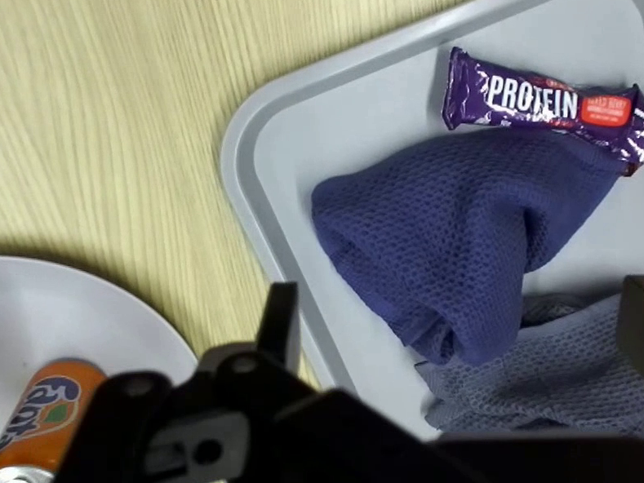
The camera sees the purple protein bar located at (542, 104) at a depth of 14 in.
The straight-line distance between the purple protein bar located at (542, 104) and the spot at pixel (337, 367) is 9 in.
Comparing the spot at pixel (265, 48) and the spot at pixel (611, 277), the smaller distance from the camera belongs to the spot at pixel (265, 48).
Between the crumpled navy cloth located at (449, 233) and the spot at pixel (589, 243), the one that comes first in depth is the crumpled navy cloth located at (449, 233).
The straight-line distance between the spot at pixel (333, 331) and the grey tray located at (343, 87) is 7 in.
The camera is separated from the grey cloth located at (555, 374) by 16 in.
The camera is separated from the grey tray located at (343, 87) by 15 in.
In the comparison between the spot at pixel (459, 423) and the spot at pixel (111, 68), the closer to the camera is the spot at pixel (111, 68).
